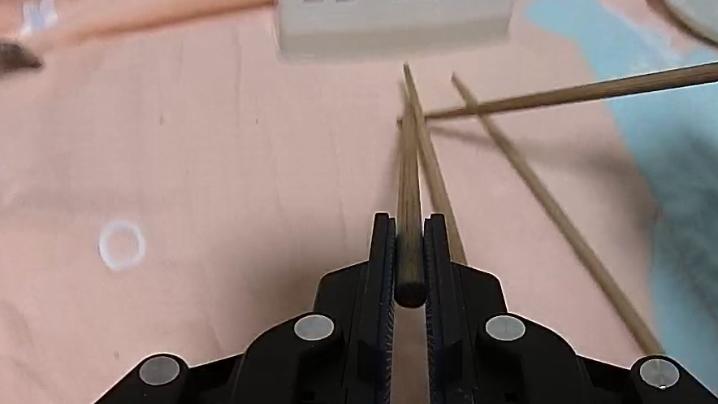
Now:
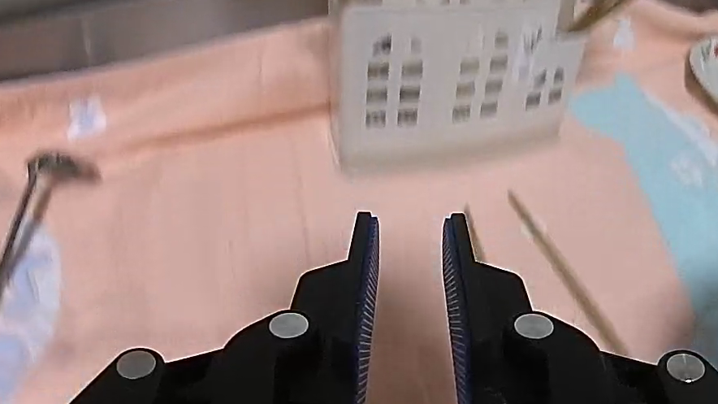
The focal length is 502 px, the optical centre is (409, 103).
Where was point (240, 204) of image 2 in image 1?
[176, 83]
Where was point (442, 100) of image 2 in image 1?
out of view
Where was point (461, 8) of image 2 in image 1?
out of view
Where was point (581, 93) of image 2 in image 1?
out of view
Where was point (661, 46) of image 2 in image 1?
out of view
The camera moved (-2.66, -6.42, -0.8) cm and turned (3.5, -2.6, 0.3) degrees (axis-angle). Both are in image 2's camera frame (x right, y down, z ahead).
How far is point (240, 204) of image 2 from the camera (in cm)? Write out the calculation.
In image 1: (176, 83)
Lens distortion: too large to triangulate
Estimated depth ≈ 33.3 cm
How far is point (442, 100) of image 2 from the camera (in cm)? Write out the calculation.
In image 1: out of view, so can't triangulate
Estimated depth ≈ 34.6 cm
